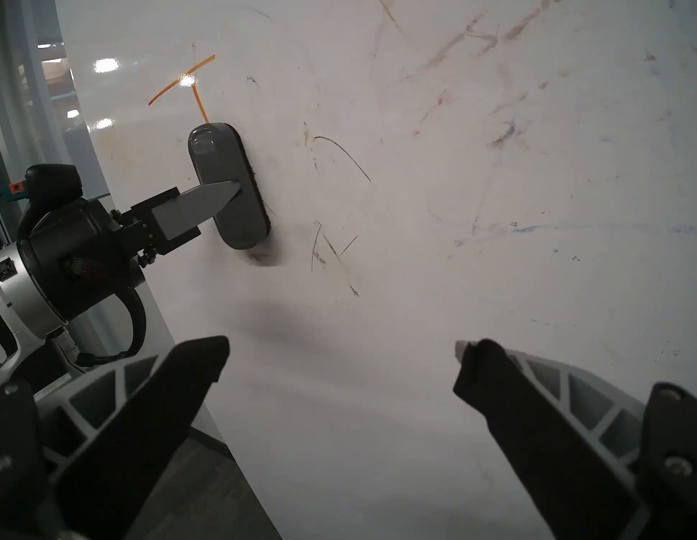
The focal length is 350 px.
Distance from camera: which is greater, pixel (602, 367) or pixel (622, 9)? pixel (602, 367)
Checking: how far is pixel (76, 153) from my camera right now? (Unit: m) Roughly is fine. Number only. 1.16
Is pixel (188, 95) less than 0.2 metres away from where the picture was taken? No
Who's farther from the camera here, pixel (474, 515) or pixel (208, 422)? pixel (208, 422)
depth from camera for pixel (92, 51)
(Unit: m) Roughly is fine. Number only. 0.37
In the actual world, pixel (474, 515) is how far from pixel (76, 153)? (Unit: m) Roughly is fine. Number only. 1.58
